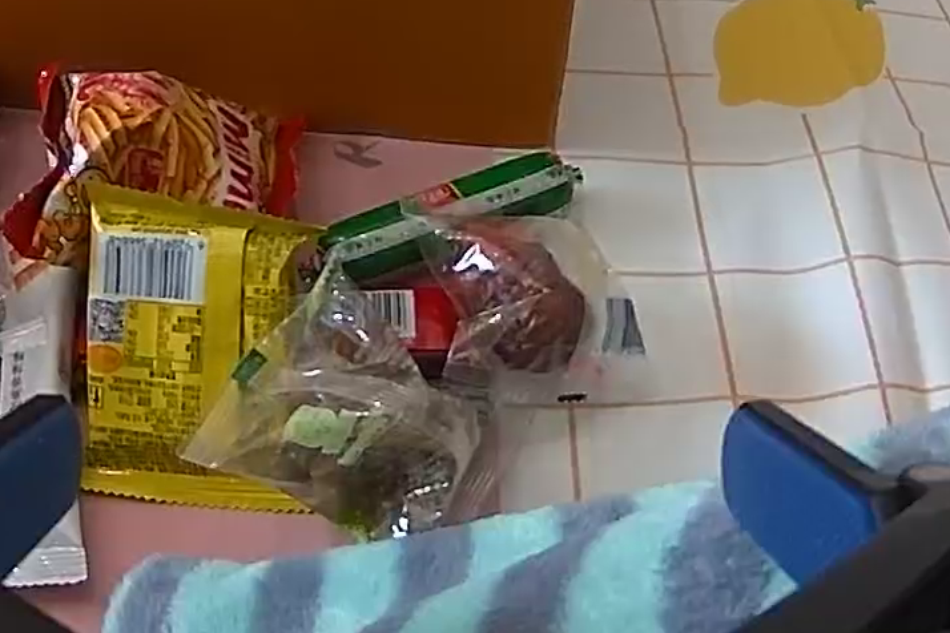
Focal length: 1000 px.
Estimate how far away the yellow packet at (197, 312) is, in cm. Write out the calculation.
Real size ≈ 8.4 cm
Endpoints: (190, 505), (202, 202)
Size in the image = sqrt((202 - 190)^2 + (505 - 202)^2) = 303 px
Distance from the camera = focal length * real size / size in the image = 1000 * 8.4 / 303 = 27.7 cm
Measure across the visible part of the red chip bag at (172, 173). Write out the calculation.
Real size ≈ 7.8 cm
Endpoints: (52, 163), (296, 185)
Size in the image = sqrt((296 - 52)^2 + (185 - 163)^2) = 245 px
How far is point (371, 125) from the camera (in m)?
0.349
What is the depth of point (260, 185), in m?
0.303
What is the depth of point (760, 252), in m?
0.322
